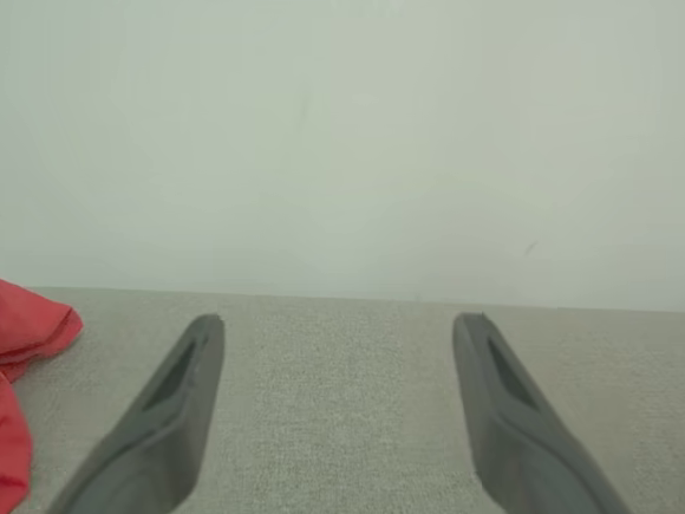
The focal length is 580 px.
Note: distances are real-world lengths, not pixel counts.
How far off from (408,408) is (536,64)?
39.0cm

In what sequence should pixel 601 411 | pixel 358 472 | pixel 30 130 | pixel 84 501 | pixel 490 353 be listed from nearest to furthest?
pixel 84 501
pixel 490 353
pixel 358 472
pixel 601 411
pixel 30 130

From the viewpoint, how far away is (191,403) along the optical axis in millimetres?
84

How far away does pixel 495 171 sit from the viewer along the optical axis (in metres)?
0.590

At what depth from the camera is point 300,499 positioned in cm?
25.0

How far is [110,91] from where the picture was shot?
0.531 m

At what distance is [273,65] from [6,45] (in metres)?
0.241

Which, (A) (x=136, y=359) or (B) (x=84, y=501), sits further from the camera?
(A) (x=136, y=359)

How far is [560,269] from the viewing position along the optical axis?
63.7 centimetres

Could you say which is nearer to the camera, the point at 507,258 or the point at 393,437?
the point at 393,437

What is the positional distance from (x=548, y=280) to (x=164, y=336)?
1.431 feet

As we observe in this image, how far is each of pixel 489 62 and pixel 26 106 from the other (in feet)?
1.433

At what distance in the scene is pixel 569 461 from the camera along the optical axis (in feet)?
0.244

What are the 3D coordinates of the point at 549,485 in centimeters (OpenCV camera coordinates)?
(2.6, 2.9, 7.3)

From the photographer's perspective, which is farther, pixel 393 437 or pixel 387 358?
pixel 387 358

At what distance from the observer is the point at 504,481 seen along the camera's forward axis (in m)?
0.082

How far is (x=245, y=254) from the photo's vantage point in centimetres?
59.7

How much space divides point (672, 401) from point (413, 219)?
0.311m

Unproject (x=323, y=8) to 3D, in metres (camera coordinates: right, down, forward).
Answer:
(-0.018, -0.223, 0.523)

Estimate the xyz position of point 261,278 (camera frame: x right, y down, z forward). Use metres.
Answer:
(-0.086, 0.024, 0.608)

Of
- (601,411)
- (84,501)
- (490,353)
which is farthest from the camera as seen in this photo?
(601,411)

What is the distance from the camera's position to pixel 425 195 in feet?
1.944

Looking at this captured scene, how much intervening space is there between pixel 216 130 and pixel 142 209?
0.111m
